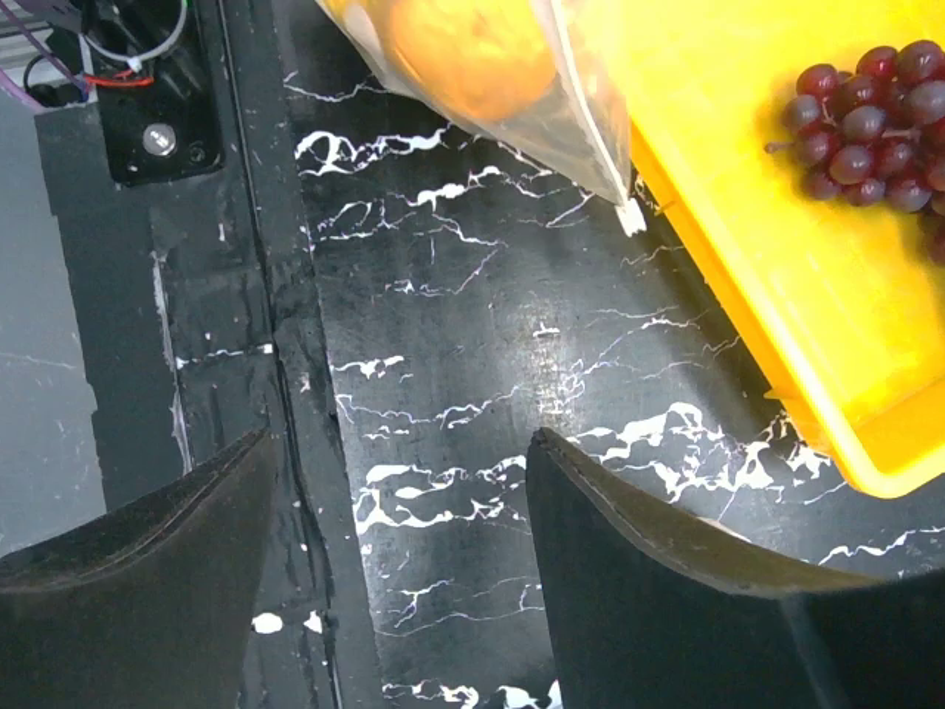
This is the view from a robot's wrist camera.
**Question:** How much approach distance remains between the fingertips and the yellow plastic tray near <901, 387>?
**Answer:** about 144 millimetres

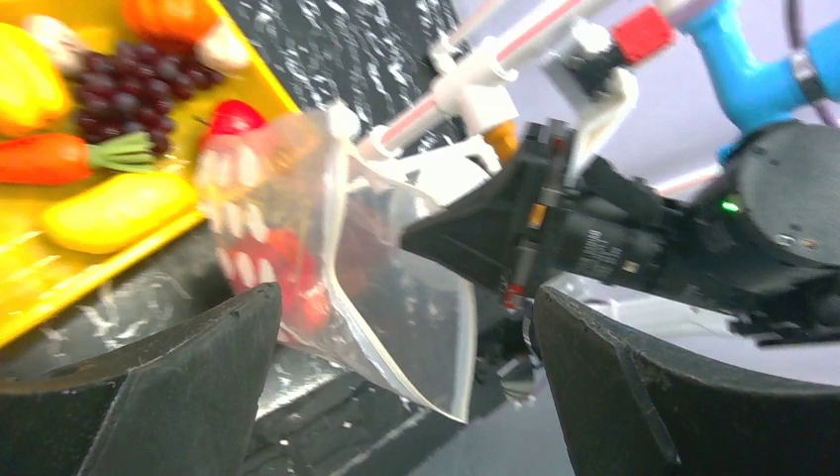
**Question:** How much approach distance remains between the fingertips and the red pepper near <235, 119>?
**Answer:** about 297 millimetres

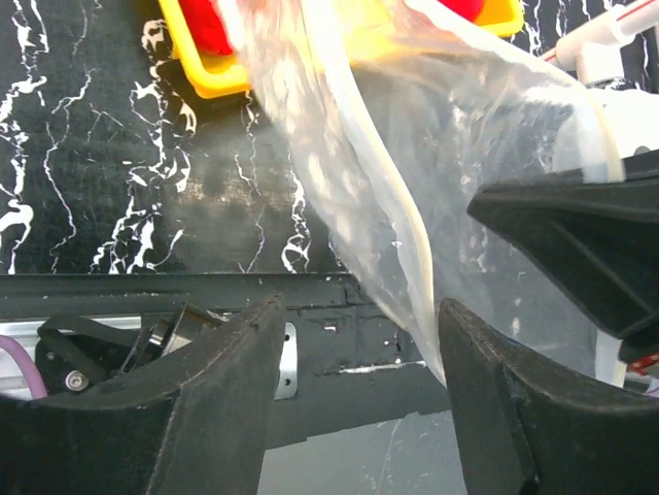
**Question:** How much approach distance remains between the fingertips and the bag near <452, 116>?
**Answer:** about 68 millimetres

